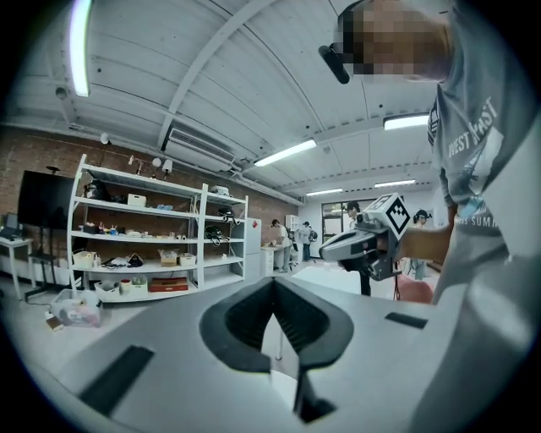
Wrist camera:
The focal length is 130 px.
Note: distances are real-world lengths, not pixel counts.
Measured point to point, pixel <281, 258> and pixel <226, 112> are 3.80 m apart.
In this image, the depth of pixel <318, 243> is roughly 5.26 m.
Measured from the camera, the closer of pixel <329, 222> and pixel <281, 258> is pixel <281, 258>.
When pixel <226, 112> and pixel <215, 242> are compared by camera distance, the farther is pixel <215, 242>.
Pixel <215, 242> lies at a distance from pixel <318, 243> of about 4.49 m.
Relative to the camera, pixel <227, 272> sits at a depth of 2.72 m.
